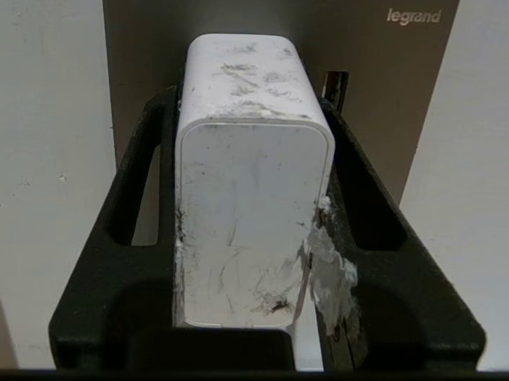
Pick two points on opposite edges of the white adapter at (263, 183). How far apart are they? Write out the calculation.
Real size ≈ 3.1 cm
Endpoints: (175, 177), (326, 188)
Size in the image = √((326 - 175)² + (188 - 177)²) = 151 px
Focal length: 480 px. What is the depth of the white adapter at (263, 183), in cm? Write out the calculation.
Distance from the camera = focal length · real size / size in the image = 480 · 3.1 / 151 = 9.9 cm
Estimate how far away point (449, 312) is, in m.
0.07
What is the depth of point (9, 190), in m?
0.16
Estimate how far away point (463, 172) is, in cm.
15.6
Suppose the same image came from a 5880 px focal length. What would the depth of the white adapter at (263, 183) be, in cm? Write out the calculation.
Distance from the camera = focal length · real size / size in the image = 5880 · 3.1 / 151 = 120.7 cm
